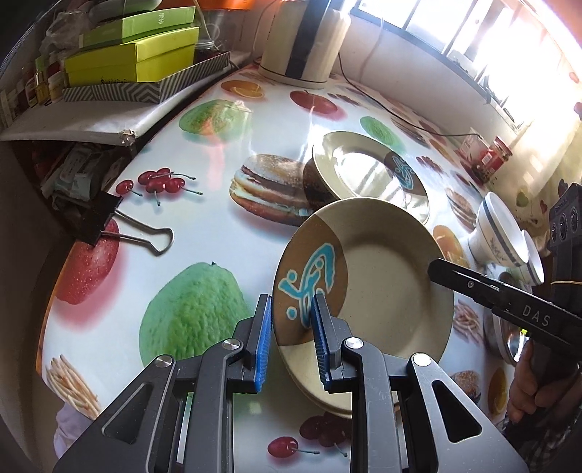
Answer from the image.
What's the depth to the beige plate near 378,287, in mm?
About 148 mm.

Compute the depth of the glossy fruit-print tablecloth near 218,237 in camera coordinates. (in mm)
Its depth is about 159 mm.

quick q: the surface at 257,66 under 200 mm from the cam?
No

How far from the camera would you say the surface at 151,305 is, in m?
I'd say 0.122 m.

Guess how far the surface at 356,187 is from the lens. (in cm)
Maybe 21.3 cm.

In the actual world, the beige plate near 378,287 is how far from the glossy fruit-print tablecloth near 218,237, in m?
Close to 0.122 m.

